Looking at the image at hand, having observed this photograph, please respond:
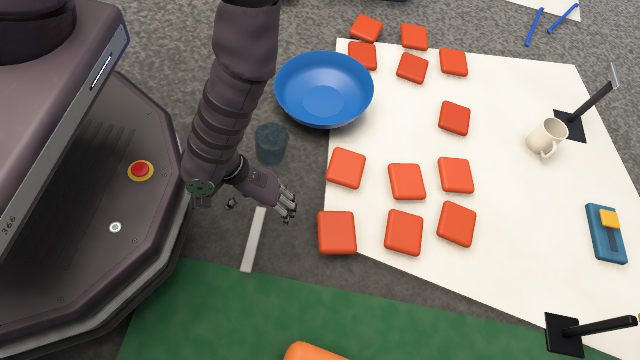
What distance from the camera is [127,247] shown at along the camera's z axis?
27.49 inches

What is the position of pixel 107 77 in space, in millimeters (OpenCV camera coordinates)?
(-342, -165, 638)

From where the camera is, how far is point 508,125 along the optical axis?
133.6 cm

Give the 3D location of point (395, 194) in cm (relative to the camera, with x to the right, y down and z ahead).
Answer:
(21.1, 4.0, 110.5)

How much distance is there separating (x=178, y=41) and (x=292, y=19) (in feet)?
1.335

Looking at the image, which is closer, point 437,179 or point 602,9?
point 437,179

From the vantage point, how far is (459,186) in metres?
1.149

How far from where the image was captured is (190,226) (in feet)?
3.271

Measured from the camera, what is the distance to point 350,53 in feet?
4.404

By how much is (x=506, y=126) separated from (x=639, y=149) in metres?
0.511

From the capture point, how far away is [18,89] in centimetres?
52.8

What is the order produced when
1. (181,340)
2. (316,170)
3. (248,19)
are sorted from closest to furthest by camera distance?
(248,19) → (181,340) → (316,170)

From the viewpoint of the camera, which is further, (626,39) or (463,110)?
(626,39)

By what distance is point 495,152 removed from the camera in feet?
4.162

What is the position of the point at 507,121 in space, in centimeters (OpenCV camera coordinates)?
(63.6, -19.8, 134.4)

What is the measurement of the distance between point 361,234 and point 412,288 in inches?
7.39

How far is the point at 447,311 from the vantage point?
996 mm

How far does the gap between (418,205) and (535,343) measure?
44.7cm

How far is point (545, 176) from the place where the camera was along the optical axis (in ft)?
4.117

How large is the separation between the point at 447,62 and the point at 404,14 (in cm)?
29.9

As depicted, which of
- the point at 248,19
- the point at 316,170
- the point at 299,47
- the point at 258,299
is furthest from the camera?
the point at 299,47

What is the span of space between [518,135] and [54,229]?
1311 millimetres

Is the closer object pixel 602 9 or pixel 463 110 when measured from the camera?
pixel 463 110
